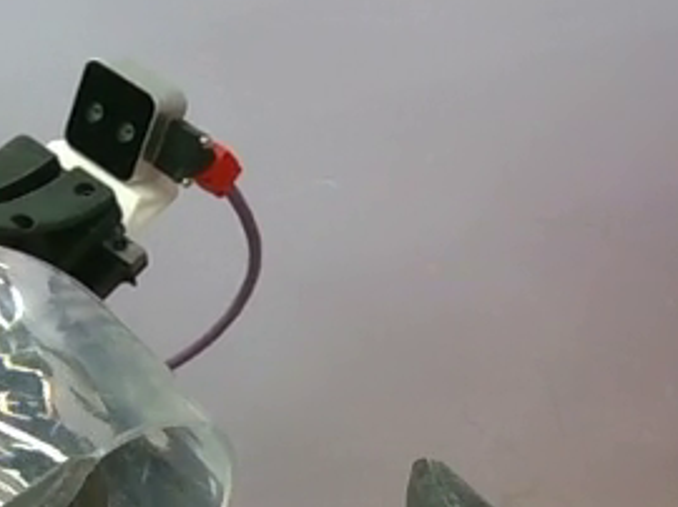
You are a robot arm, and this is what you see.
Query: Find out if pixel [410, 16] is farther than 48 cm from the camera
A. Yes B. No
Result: A
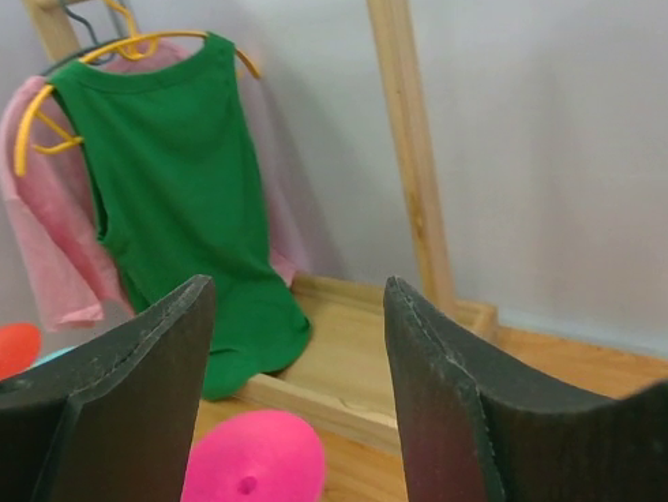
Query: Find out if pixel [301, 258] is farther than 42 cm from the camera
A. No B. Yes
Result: B
